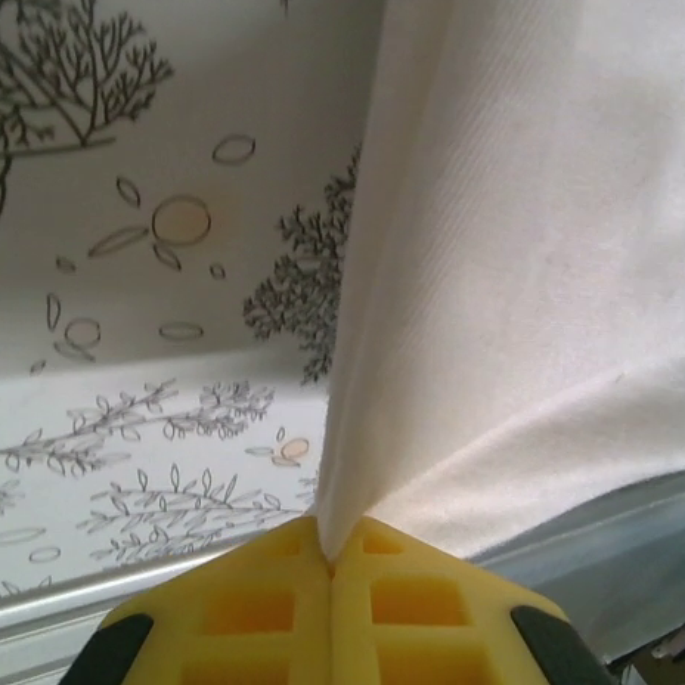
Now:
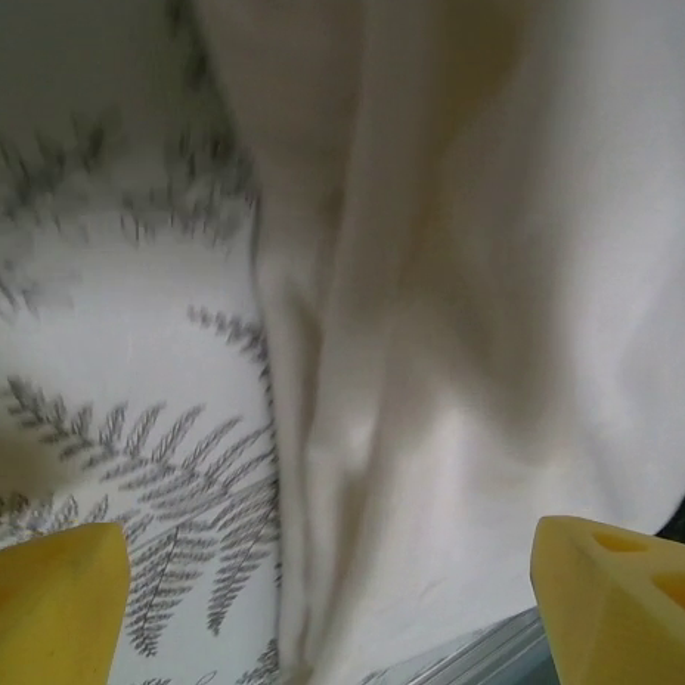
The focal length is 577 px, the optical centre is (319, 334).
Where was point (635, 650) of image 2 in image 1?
on the gripper
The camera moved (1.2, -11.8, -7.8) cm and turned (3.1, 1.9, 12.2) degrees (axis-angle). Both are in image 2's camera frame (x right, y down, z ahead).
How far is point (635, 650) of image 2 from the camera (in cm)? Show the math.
In image 1: it moves with the camera, so can't triangulate
Estimated depth ≈ 6.5 cm
